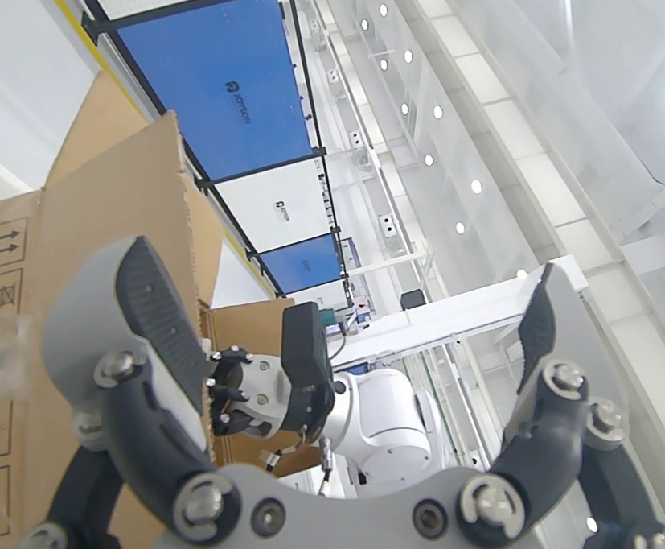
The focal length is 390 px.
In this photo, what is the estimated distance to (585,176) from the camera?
15.705 feet

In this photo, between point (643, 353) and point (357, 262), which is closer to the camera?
point (643, 353)

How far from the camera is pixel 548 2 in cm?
437.3

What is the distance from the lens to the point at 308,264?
4802mm

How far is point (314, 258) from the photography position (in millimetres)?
4726

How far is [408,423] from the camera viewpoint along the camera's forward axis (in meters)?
0.404

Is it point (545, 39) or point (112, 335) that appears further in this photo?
point (545, 39)

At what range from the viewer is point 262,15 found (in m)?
2.101

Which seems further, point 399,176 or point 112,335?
point 399,176

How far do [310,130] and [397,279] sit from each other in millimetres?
4923

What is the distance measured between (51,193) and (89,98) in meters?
0.089

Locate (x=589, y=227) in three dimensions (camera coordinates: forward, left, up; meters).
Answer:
(4.742, -3.326, 0.600)

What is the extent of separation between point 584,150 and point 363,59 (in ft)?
16.811

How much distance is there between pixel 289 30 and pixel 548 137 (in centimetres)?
430.9

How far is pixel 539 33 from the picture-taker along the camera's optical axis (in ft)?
15.240

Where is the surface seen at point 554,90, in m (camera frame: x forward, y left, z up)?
(4.774, -2.959, 2.450)

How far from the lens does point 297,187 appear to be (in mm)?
3535

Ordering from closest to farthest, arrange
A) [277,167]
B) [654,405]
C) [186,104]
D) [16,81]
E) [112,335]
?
[112,335] → [16,81] → [186,104] → [277,167] → [654,405]

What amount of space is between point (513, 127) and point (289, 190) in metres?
3.705

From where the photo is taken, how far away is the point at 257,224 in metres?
3.958

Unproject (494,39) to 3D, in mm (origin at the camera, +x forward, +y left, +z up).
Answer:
(5381, -2428, 3546)

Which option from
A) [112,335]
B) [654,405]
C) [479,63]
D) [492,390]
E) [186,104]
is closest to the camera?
[112,335]

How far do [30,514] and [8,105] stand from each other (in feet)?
5.406
